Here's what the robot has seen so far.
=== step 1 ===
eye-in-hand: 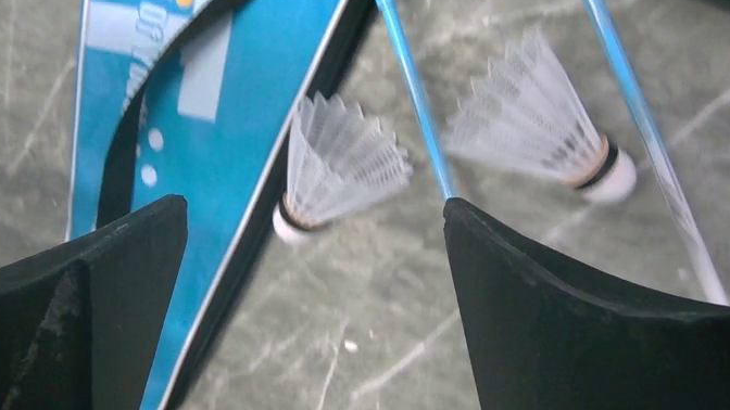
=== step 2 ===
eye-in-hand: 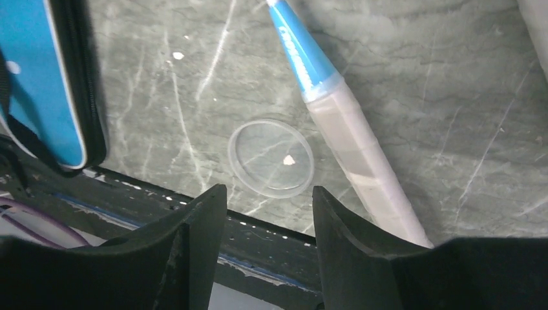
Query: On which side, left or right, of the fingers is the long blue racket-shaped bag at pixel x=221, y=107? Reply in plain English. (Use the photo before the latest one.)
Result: To reach the long blue racket-shaped bag at pixel x=221, y=107, the hand has to go left.
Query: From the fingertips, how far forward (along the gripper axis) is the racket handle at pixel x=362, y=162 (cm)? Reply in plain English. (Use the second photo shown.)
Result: Along where the gripper points, the separation between its tips and the racket handle at pixel x=362, y=162 is 1.8 cm.
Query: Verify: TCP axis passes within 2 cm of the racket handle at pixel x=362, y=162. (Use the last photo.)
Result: no
